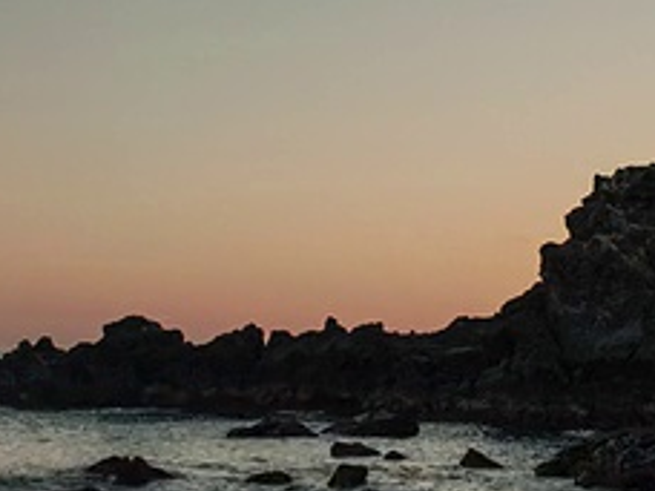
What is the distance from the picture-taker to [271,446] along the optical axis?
2721 inches

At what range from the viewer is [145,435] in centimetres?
8106

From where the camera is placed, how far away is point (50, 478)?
50.3 metres

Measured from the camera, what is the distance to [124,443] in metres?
74.2

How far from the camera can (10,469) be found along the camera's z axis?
56.1m

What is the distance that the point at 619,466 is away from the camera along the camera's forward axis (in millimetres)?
46606

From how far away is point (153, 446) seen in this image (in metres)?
70.6

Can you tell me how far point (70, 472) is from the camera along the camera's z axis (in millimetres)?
53329

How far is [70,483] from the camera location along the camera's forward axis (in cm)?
4687
